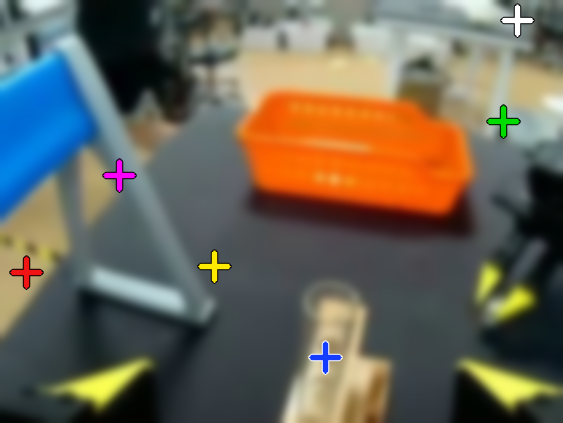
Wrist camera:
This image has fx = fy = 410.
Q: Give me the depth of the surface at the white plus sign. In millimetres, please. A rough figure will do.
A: 1539
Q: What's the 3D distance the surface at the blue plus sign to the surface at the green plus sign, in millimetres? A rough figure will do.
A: 2512
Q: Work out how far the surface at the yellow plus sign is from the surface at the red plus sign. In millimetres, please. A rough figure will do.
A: 1517
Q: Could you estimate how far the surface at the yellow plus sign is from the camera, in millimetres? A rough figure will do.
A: 450
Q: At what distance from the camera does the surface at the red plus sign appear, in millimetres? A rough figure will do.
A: 1537
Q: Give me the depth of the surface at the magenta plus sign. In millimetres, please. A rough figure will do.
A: 294
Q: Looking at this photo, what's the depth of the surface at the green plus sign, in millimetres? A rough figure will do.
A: 2269
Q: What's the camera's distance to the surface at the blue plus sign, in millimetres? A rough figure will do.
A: 261
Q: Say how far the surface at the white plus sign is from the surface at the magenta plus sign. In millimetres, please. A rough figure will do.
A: 1939
